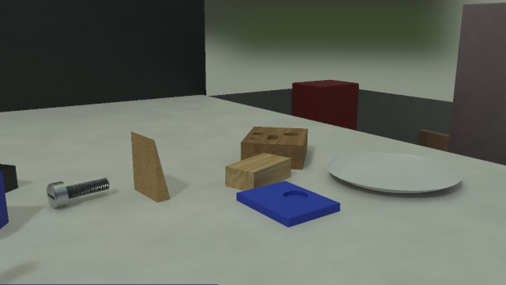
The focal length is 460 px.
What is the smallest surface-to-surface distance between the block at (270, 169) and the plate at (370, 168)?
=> 3.8 cm.
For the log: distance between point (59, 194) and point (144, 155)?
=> 8.0 cm.
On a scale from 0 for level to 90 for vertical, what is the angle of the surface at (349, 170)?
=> 1°.
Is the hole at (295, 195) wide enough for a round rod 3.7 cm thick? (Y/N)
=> N.
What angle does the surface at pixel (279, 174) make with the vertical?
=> 0°.
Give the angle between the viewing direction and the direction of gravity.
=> 76°.
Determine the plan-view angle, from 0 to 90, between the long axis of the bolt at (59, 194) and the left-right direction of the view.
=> 43°.
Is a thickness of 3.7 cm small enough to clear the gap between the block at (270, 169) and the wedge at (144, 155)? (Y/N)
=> Y.
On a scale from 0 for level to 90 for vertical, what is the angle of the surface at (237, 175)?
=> 90°.
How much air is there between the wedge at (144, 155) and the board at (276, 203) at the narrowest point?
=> 6.2 cm.
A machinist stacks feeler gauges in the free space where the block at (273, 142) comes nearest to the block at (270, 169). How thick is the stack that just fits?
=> 1.1 cm.
